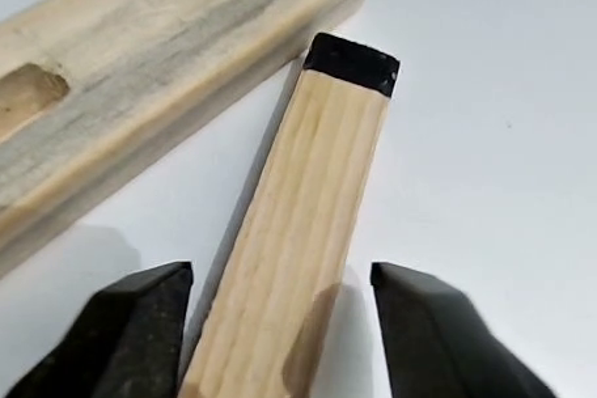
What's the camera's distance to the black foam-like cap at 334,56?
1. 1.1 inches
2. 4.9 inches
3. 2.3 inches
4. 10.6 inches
2
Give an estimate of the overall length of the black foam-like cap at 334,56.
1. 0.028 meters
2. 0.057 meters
1
